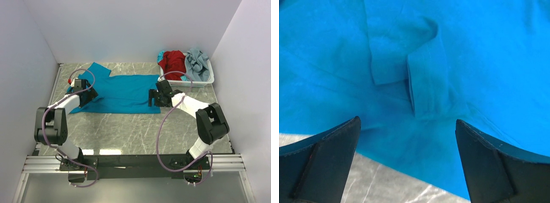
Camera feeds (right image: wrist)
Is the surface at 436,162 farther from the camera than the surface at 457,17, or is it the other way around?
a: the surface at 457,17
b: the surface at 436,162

b: the surface at 436,162

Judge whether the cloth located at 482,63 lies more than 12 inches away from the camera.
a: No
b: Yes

a: No

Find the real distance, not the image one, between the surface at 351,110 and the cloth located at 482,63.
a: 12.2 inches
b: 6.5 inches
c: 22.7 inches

b: 6.5 inches

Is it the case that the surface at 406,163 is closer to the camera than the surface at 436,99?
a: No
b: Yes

a: No

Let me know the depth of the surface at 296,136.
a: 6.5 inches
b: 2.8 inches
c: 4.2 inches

a: 6.5 inches

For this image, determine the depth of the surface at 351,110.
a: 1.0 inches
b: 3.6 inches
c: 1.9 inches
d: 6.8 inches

d: 6.8 inches

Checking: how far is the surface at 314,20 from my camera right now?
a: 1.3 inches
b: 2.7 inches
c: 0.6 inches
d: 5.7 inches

d: 5.7 inches

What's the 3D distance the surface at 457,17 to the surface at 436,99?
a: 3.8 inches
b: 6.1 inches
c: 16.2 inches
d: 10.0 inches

a: 3.8 inches

